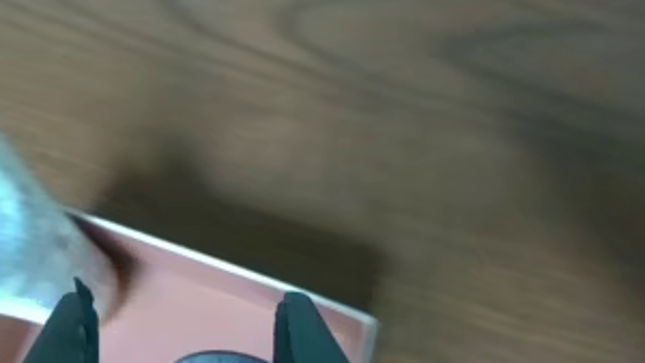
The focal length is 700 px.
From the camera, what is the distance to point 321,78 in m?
0.464

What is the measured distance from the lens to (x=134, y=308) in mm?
414

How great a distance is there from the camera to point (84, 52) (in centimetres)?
47.1

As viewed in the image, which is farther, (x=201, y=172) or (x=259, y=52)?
(x=259, y=52)

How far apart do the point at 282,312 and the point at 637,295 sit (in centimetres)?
37.5

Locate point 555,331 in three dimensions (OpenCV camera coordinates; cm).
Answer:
(12.1, 7.9, 41.4)

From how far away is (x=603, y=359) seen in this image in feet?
1.345

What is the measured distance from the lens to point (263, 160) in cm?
44.6

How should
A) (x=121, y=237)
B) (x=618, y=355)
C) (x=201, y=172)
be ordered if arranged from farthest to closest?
(x=201, y=172) → (x=618, y=355) → (x=121, y=237)

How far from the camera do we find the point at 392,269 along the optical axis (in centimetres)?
42.5

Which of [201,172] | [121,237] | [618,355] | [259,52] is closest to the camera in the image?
[121,237]

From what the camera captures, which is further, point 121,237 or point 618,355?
point 618,355

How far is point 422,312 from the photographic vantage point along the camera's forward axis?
1.366 ft

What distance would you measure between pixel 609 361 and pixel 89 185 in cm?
31.1

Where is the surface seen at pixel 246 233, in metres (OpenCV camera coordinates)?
(-0.048, 0.031, 0.430)

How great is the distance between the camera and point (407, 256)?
16.81 inches

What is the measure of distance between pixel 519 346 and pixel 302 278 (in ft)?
0.395

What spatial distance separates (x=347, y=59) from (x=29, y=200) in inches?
9.84

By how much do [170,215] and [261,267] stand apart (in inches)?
2.55

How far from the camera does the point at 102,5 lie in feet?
1.588

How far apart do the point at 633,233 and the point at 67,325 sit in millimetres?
406

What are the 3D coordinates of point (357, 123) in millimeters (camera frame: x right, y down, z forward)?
(21, -38, 454)
